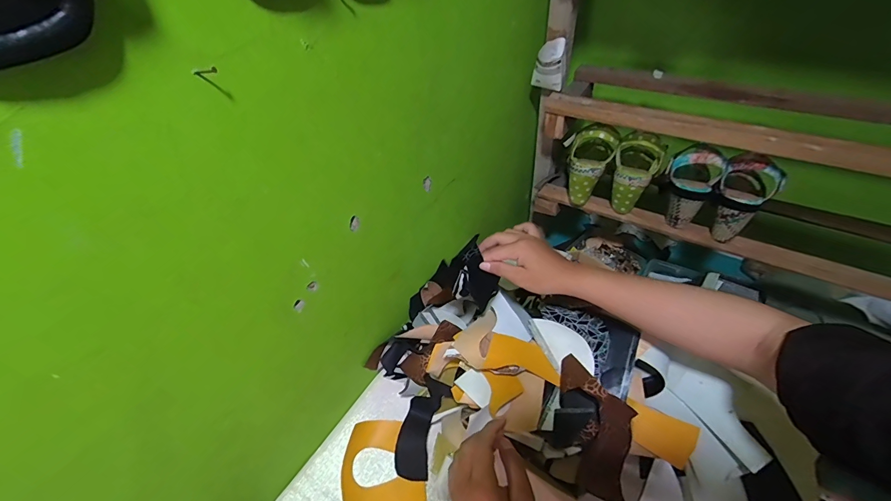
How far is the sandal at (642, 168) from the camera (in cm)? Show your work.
Opposite edges: (660, 137), (610, 203)
True span across the view ~ 15.1 cm
Span in pixels = sqrt((660 - 610)**2 + (203 - 137)**2) = 83 px
Focal length ~ 380 px
Depth = focal length * true span / span in pixels = 380 * 15.1 / 83 = 69.1 cm
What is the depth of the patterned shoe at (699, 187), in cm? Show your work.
Opposite edges: (715, 147), (667, 224)
True span across the view ~ 16.0 cm
Span in pixels = sqrt((715 - 667)**2 + (224 - 147)**2) = 91 px
Depth = focal length * true span / span in pixels = 380 * 16.0 / 91 = 66.8 cm
